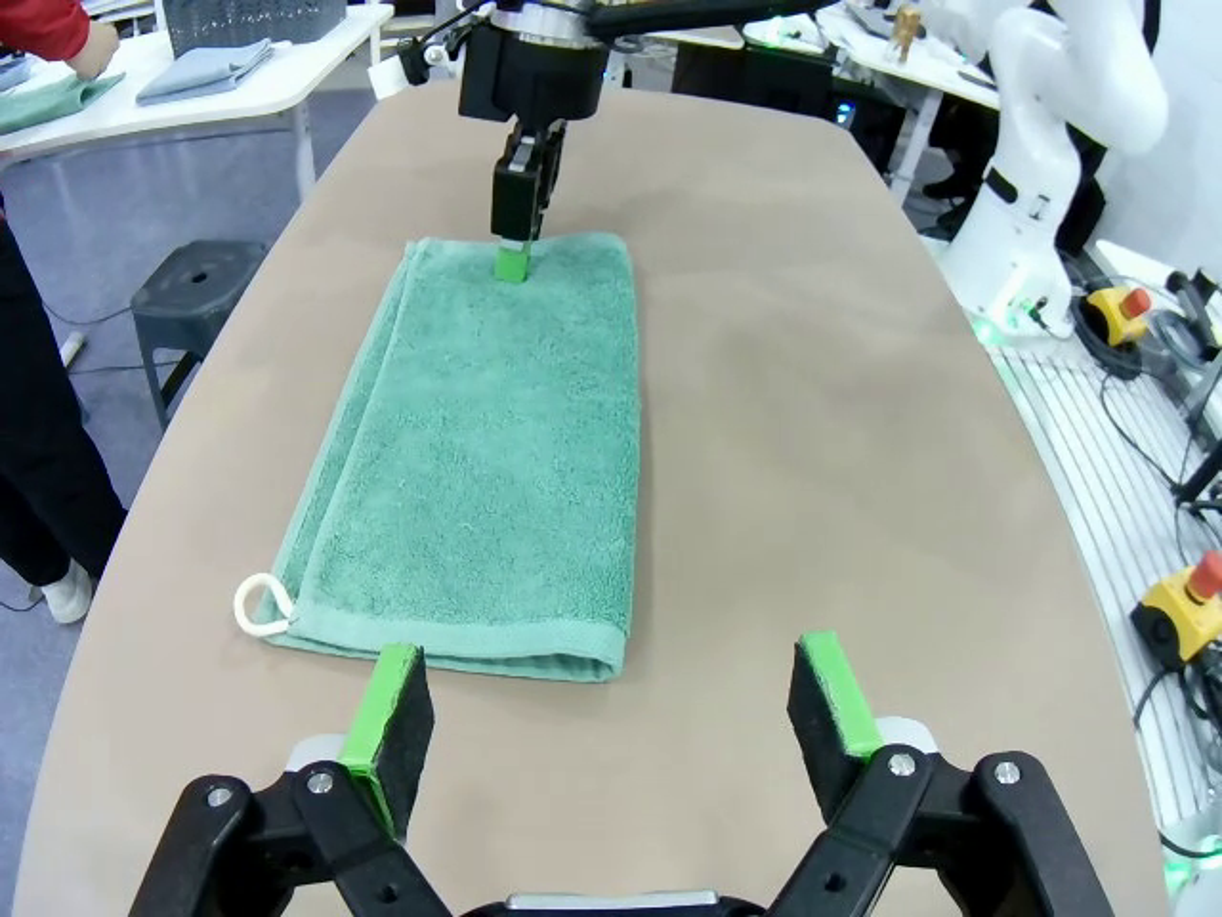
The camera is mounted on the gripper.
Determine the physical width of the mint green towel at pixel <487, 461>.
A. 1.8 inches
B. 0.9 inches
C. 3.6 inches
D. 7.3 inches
D.
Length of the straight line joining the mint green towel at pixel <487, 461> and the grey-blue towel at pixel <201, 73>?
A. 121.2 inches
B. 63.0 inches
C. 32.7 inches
C.
